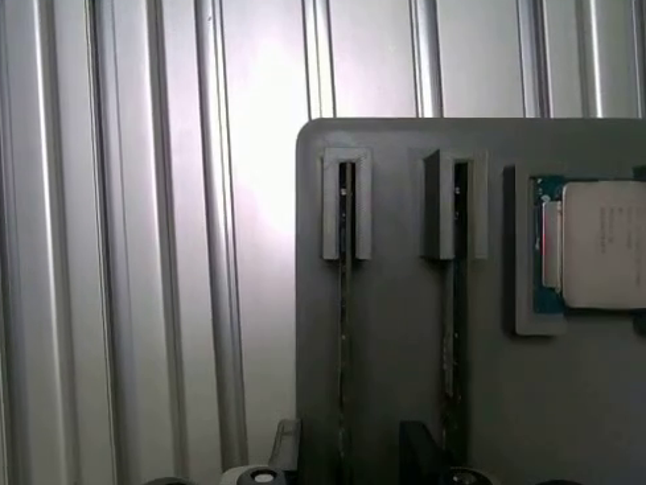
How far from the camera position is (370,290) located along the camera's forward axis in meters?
0.183

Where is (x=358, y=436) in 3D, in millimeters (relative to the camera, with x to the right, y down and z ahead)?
(12, 68, 183)

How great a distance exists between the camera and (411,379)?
0.183 m

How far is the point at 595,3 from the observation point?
193 mm

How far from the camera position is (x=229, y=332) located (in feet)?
0.630

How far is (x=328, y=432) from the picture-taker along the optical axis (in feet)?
0.600

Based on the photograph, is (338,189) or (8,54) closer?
(338,189)

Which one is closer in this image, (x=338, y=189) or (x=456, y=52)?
(x=338, y=189)

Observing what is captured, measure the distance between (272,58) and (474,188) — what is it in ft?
0.288

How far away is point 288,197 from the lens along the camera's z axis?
18.9 cm

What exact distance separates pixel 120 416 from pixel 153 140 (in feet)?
0.338

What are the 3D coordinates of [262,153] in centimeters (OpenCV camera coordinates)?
(-2.2, -3.2, 19.0)

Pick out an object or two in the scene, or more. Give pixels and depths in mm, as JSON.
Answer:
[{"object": "ram", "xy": [346, 312], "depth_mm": 180}, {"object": "processor", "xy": [613, 247], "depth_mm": 172}]

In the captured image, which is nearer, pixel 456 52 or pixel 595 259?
pixel 595 259

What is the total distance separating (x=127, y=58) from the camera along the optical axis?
0.623 ft

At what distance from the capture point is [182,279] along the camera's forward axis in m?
0.190

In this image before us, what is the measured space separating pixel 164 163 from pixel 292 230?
54 mm

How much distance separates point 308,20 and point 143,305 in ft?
0.402
